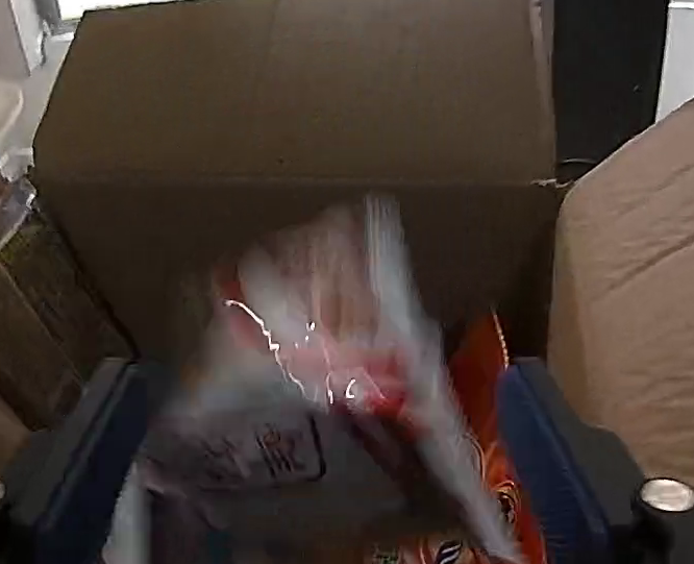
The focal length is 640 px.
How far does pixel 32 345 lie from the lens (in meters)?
0.28

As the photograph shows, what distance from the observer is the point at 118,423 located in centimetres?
10.1

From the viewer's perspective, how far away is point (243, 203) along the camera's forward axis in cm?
28.8

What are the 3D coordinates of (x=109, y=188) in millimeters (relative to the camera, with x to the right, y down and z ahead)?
(-115, -44, 296)

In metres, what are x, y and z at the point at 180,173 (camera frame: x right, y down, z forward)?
(-0.077, -0.049, 0.289)

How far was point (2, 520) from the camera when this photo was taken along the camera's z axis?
7.3 centimetres

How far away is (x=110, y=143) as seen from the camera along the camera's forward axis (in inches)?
11.84

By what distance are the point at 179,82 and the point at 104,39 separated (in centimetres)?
6.6

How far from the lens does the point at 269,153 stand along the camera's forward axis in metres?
0.28

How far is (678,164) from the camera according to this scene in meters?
0.20

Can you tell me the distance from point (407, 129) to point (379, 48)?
0.05m

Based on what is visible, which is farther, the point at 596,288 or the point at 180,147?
the point at 180,147

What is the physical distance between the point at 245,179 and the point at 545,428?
0.697 feet

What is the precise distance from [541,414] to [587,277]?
122 mm

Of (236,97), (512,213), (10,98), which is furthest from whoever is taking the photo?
(10,98)

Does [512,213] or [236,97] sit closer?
[512,213]

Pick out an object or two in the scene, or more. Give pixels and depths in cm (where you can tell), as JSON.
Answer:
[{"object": "white packet", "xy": [311, 401]}, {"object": "open cardboard box", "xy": [290, 130], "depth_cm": 28.6}]

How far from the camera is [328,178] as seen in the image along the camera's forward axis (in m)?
0.28
